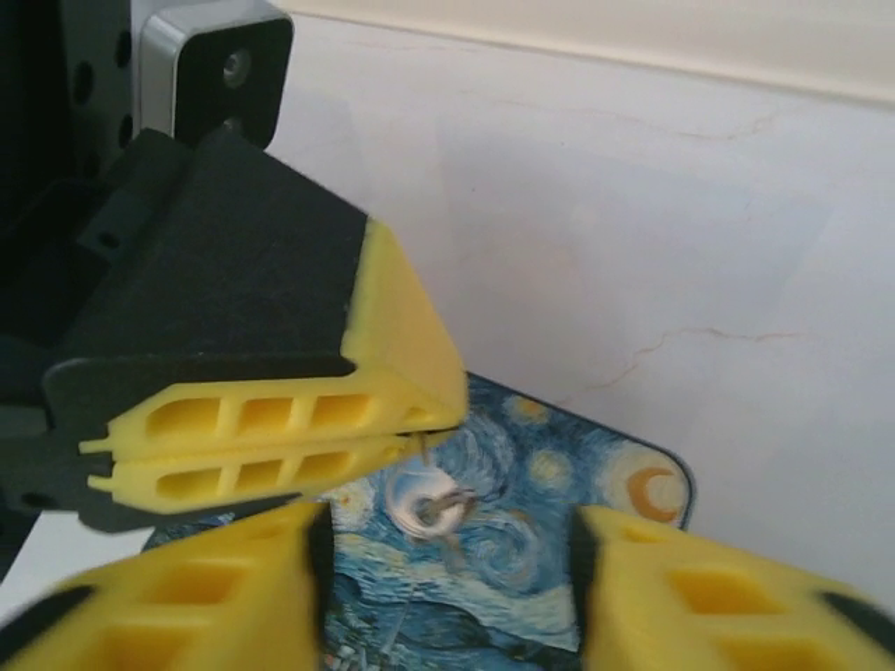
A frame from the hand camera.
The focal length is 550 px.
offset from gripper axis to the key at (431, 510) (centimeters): 0.7 left, then 7.3 down
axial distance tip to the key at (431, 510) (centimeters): 8.0
